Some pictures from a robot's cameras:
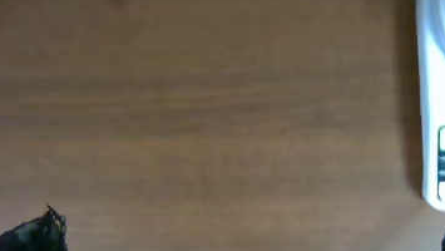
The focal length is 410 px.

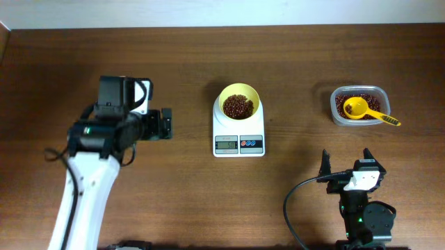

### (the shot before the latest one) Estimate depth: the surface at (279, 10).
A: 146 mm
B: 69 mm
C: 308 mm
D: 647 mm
C

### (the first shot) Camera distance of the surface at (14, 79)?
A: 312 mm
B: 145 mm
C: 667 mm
A

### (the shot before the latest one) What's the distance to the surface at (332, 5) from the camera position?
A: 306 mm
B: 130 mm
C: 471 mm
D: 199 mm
A

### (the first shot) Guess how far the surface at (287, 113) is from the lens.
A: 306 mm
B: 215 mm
A

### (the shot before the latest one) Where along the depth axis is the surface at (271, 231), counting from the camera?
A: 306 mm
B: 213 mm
A

